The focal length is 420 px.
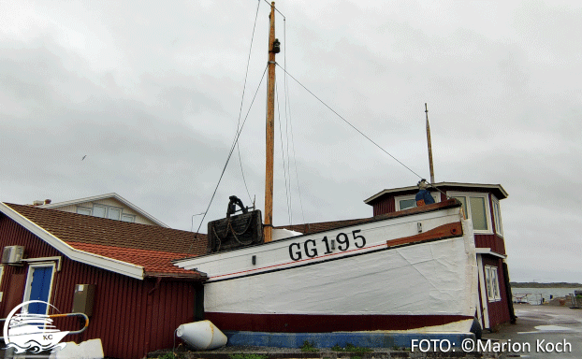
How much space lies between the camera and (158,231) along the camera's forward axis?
15.5m

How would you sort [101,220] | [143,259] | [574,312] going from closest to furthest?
[143,259]
[101,220]
[574,312]

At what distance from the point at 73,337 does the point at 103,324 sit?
41.4 inches

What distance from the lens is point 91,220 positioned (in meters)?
13.5

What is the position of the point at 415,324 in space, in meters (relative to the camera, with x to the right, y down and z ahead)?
(2.24, 2.61, 7.44)

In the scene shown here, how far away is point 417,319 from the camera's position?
743cm

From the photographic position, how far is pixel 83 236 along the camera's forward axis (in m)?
11.5

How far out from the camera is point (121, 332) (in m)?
8.85

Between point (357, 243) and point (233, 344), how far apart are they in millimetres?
3529

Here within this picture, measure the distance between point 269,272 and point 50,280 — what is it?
602 centimetres

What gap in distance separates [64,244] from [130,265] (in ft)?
8.07

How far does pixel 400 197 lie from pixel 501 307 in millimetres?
5559

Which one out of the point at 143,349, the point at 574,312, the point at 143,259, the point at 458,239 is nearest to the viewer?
the point at 458,239

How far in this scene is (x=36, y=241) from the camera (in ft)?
37.0

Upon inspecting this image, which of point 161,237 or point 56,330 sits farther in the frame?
point 161,237

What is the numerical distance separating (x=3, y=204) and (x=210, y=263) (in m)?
7.11

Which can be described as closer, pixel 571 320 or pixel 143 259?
pixel 143 259

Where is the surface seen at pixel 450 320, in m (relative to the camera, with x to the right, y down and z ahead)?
(2.78, 2.45, 7.24)

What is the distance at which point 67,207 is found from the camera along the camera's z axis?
19.5 meters

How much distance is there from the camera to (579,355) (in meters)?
8.07

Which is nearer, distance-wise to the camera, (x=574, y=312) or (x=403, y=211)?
(x=403, y=211)

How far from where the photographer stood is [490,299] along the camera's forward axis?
14.1m

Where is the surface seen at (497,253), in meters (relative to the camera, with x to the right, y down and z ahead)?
(7.22, 2.60, 14.55)
